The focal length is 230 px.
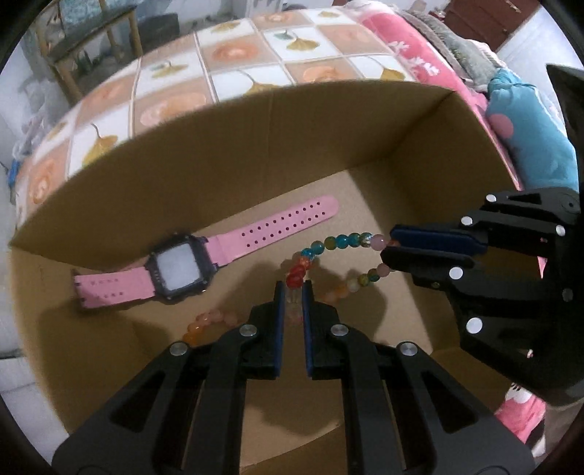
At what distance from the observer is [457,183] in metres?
0.16

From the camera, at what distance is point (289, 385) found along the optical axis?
0.484ft

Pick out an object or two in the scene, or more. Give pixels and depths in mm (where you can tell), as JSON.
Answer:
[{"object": "beaded bracelet", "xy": [339, 241]}, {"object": "pink watch", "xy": [183, 267], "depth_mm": 140}, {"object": "cardboard box", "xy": [256, 154], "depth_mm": 109}]

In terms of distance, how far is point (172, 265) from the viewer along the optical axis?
0.454 ft

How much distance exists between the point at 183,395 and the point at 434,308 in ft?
0.76

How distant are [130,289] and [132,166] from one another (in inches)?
3.64

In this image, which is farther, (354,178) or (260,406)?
(354,178)

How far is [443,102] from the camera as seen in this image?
129mm

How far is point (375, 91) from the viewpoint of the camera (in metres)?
0.10

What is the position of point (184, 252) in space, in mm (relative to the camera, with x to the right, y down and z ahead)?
(-76, 14, 142)

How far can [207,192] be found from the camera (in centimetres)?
11.9

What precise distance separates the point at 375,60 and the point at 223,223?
1.047ft

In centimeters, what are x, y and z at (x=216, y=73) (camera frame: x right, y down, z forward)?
(-9.4, -19.4, 21.0)

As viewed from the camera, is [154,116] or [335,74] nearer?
[154,116]

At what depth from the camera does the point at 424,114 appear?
0.14 meters

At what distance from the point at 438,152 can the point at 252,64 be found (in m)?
0.24

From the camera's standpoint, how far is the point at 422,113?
0.14 m

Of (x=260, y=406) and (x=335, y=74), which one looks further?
(x=335, y=74)
